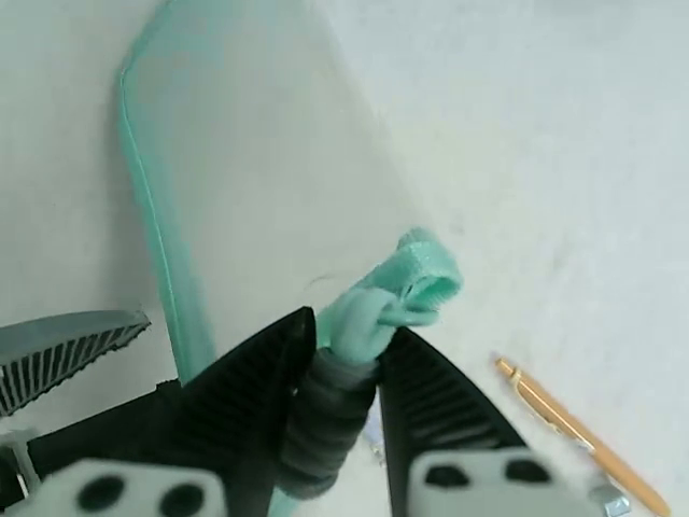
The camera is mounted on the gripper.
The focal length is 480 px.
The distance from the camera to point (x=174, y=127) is 28.5 cm.
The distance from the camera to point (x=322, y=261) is 28.1 cm.
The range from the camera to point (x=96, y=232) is 28.5 cm.
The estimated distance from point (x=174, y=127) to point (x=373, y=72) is 12.1 cm.
